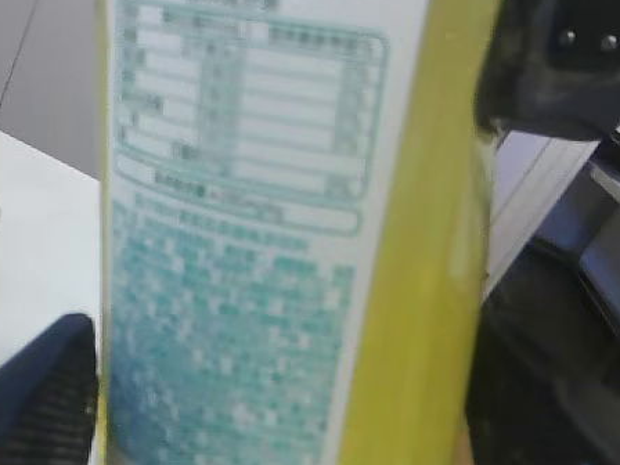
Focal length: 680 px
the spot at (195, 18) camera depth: 9.2 cm
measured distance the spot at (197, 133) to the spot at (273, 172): 1.2 cm
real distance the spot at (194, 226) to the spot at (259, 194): 1.2 cm
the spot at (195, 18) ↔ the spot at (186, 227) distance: 3.0 cm
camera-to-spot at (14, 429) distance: 8.6 cm
